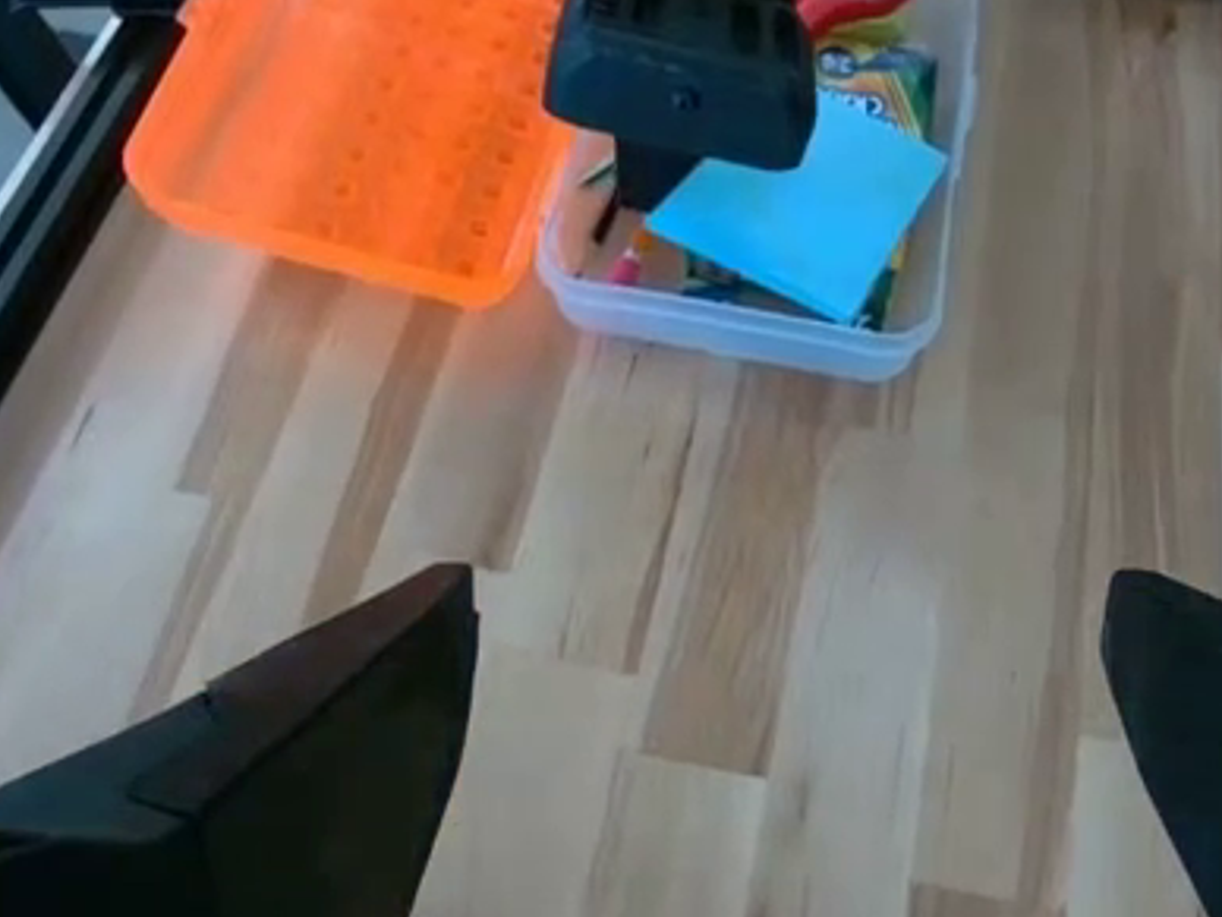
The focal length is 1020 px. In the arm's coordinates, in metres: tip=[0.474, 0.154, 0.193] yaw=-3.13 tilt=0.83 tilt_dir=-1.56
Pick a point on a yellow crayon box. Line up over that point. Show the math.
Yellow crayon box: pixel (880, 86)
Where the gripper would land: (761, 844)
Offset right in the picture ≈ 0.049 m
Offset up in the picture ≈ 0.258 m
Picture right, in the arm's axes = (cos(yaw), sin(yaw)) = (cos(-3.13), sin(-3.13)) = (-1.000, -0.012)
Picture up, in the arm's axes = (-sin(yaw), cos(yaw)) = (0.012, -1.000)
Move = offset right × picture right + offset up × picture up = 0.049 × (-1.000, -0.012) + 0.258 × (0.012, -1.000) = (-0.046, -0.259) m
New position = tip + move = (0.474, 0.154) + (-0.046, -0.259) = (0.428, -0.105) m
Length of the move = √((-0.046)² + (-0.259)²) = 0.263 m
Lined up already (within 0.02 m)? 0.263 ≥ 0.02, so no
